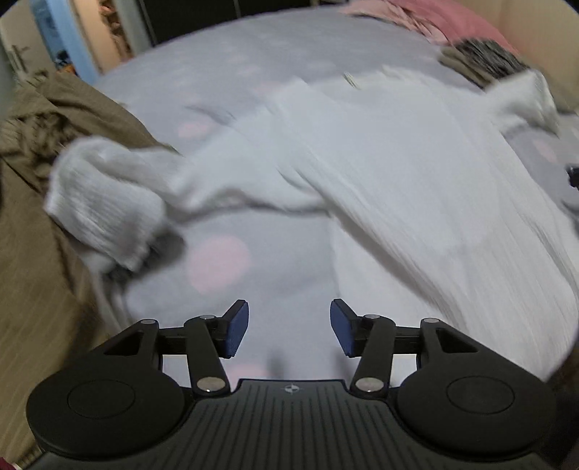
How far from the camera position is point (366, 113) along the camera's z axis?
39.8 cm

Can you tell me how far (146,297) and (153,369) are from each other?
0.797 ft

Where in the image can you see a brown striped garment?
(43,152)

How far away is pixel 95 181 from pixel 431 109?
0.522 meters

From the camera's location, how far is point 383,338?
8.4 centimetres

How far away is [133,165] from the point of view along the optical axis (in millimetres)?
244

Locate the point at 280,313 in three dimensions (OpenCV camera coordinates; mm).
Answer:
(-10, 67, 247)

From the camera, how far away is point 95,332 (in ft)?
0.549

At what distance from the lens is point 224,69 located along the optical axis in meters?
0.593

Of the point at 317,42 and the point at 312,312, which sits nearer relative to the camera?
the point at 312,312

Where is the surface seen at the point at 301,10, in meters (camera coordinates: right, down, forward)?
(0.055, -1.260, 1.063)

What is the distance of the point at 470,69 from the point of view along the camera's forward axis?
47.3 centimetres

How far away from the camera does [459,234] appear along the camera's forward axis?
265 mm

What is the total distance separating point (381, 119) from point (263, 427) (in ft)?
1.444

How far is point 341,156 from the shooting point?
1.110ft

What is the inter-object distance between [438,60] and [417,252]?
2.246 ft

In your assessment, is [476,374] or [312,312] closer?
[476,374]

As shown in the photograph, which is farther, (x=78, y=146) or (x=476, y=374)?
(x=78, y=146)
